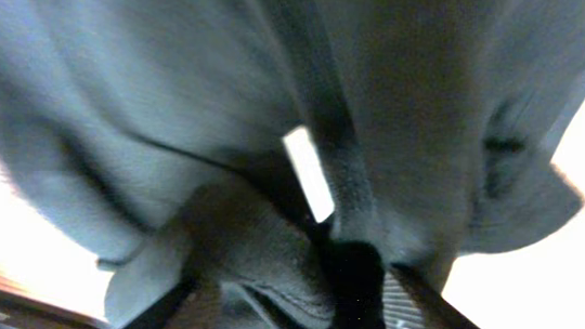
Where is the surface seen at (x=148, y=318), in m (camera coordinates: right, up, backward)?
(-0.026, -0.028, -0.065)

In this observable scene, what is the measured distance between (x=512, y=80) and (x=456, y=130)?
0.04m

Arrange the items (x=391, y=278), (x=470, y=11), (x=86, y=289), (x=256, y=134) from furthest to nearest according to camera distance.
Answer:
(x=86, y=289) → (x=256, y=134) → (x=470, y=11) → (x=391, y=278)

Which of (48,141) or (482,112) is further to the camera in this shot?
(48,141)

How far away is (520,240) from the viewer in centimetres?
18.1

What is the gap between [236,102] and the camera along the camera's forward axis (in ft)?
0.54

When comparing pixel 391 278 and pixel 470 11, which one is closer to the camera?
pixel 391 278

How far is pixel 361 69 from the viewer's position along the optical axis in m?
0.13

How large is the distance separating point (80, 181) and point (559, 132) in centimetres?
24.4

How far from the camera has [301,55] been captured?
0.14 metres

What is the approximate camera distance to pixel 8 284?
1.124 ft

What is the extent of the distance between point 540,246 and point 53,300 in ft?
1.31

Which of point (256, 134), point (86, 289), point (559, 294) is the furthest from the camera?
point (86, 289)

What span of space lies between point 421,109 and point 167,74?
11.1cm

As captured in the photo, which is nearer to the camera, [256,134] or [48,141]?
[256,134]

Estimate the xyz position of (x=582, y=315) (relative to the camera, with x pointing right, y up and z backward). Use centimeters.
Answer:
(16.7, -8.7, -19.8)

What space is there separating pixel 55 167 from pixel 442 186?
0.20 m

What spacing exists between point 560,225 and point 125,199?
0.755ft

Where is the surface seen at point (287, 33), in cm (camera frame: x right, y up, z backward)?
(-0.2, 5.1, -13.6)

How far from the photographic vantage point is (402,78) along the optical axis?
0.12 meters

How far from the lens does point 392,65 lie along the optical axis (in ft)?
0.40

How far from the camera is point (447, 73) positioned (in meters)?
0.12

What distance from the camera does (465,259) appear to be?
19.8 centimetres
